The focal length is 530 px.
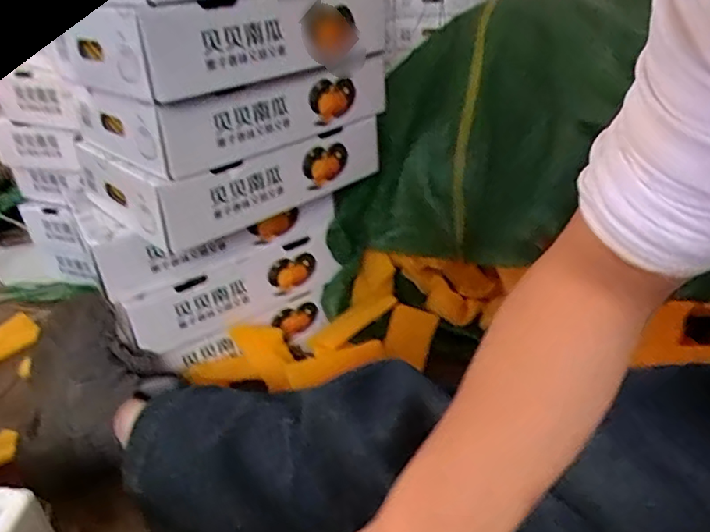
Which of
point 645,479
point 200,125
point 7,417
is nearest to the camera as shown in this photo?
point 645,479

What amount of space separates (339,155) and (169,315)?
32.0 centimetres

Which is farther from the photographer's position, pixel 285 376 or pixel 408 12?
pixel 408 12

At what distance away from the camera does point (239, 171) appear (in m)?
0.642

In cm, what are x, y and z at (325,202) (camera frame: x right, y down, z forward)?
(-4.2, -9.1, 76.8)

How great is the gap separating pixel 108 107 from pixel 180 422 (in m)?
0.391

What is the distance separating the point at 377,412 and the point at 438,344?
348mm

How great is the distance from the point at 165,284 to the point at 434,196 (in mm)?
424

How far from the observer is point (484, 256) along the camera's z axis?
31.07 inches

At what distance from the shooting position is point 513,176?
2.543ft

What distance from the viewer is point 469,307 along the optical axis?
845mm

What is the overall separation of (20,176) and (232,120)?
2.300 ft

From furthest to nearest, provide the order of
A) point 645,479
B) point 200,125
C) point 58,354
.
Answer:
point 58,354, point 200,125, point 645,479

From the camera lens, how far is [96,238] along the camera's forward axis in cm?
70.7

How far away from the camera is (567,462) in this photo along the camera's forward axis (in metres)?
0.295

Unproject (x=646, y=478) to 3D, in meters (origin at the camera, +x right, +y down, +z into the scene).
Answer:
(0.183, 0.134, 0.337)

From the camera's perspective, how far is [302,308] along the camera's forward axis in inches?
33.01

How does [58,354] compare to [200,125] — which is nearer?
[200,125]

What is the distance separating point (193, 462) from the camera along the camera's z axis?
55.4 centimetres

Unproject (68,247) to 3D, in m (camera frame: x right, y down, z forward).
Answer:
(-0.564, -0.036, 1.053)

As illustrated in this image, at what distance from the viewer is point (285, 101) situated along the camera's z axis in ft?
2.120

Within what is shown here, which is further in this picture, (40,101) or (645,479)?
(40,101)

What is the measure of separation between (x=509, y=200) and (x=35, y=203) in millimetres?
931
